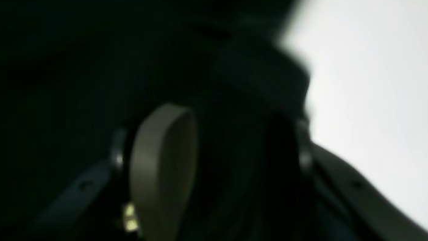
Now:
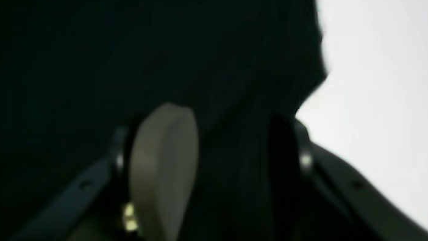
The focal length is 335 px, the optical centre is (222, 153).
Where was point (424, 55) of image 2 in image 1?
out of view
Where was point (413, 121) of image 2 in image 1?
out of view
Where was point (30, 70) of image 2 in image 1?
out of view
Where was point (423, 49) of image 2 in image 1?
out of view
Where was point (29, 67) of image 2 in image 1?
out of view
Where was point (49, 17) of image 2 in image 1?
out of view
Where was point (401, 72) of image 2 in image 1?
out of view
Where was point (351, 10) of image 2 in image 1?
out of view
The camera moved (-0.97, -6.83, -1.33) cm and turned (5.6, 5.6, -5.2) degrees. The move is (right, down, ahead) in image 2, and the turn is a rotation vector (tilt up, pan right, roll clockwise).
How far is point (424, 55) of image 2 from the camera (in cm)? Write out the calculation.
Match in image 1: out of view, so can't triangulate
Depth by eye ≈ 26.7 cm
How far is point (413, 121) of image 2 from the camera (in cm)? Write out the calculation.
Match in image 1: out of view, so can't triangulate
Depth by eye ≈ 25.8 cm
